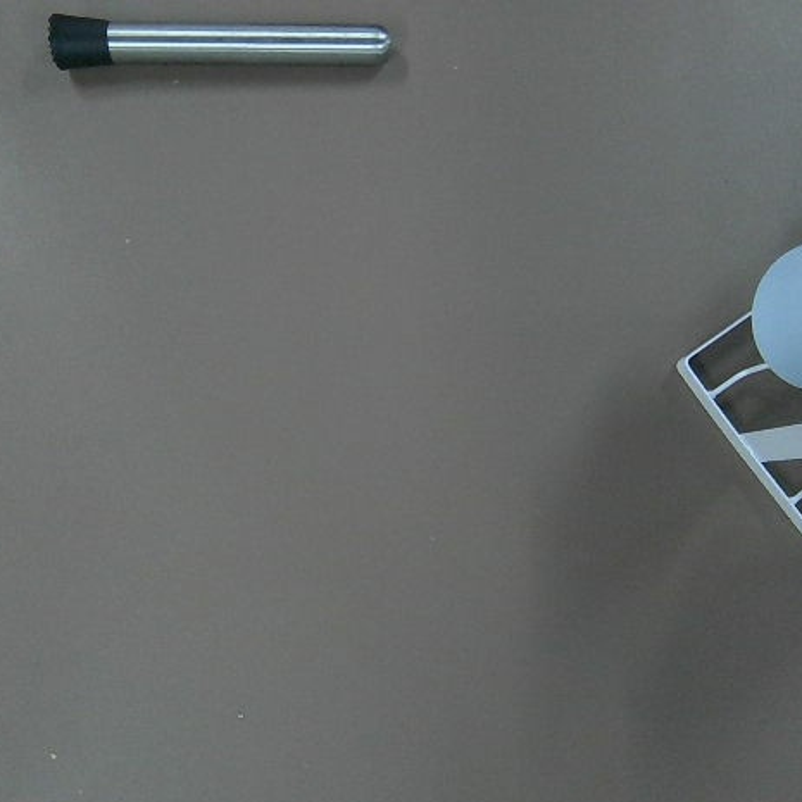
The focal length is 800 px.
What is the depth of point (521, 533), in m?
0.480
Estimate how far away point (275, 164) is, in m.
0.499
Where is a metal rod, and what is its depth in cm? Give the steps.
Position in the image: (228, 40)
Edges: (48, 42), (390, 53)
Size in the image = √((390 − 48)² + (53 − 42)²) = 342 px
True size ≈ 20.6 cm
Distance from the camera = focal length × true size ÷ size in the image = 800 × 20.6 ÷ 342 = 48.2 cm
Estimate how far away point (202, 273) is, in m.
0.492
